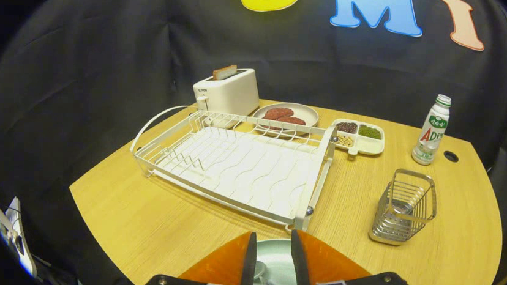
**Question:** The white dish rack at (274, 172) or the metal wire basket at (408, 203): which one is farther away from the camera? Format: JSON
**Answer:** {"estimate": "white dish rack"}

